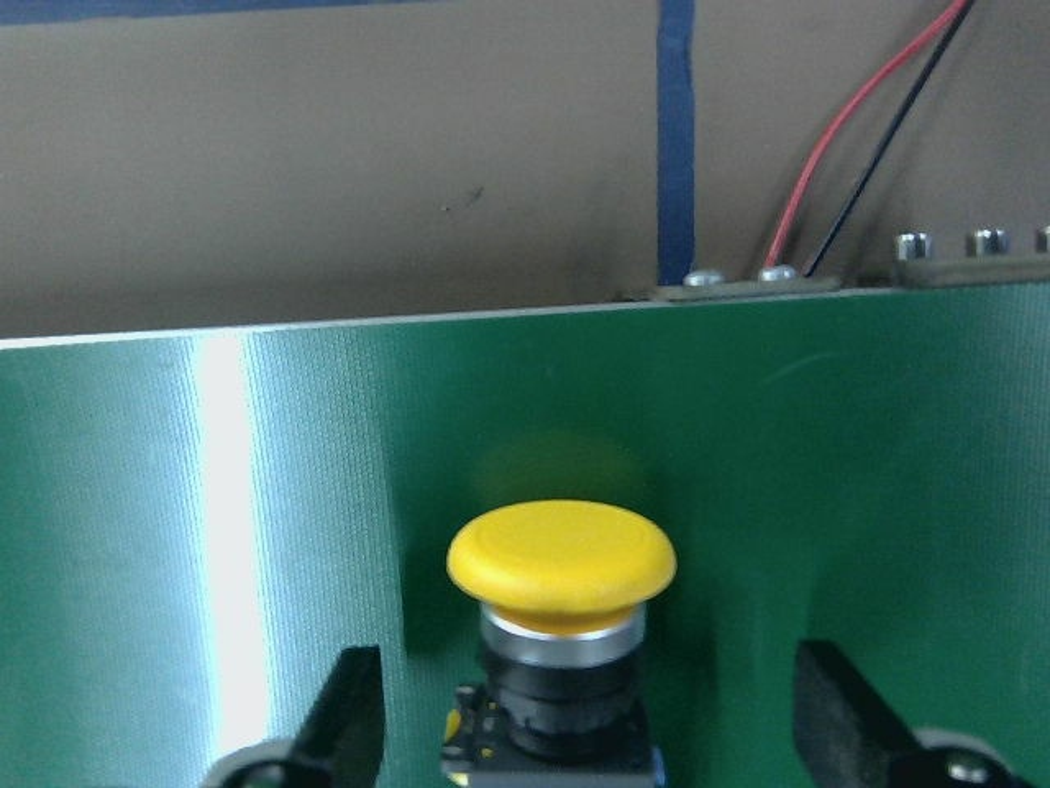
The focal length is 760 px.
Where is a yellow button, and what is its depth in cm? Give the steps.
Location: (563, 567)
Edge pixels: (448, 567), (675, 567)
Apparent span = 675 - 448 = 227 px
Physical span ≈ 4.1 cm
Distance from the camera = focal length × physical span / apparent span = 760 × 4.1 / 227 = 13.7 cm
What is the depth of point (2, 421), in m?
0.152
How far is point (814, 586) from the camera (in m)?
0.153
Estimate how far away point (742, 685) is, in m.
0.156
